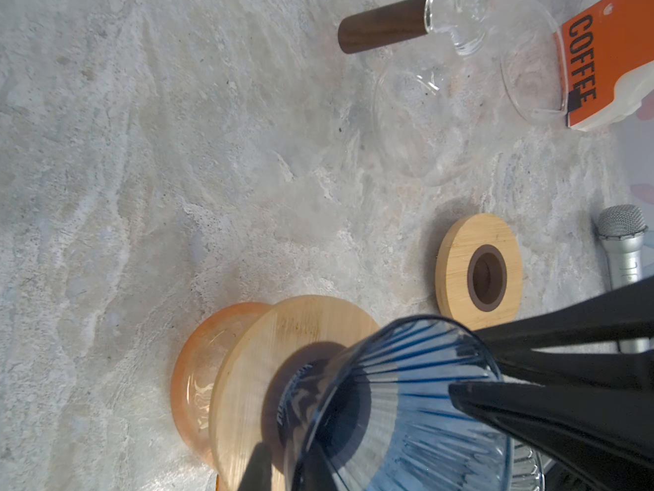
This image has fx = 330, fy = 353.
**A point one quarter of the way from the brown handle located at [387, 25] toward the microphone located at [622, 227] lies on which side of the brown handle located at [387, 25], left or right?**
right

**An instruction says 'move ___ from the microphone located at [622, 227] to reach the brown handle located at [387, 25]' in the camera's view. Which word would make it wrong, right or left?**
right

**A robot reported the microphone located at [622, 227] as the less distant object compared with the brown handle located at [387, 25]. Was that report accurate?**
no

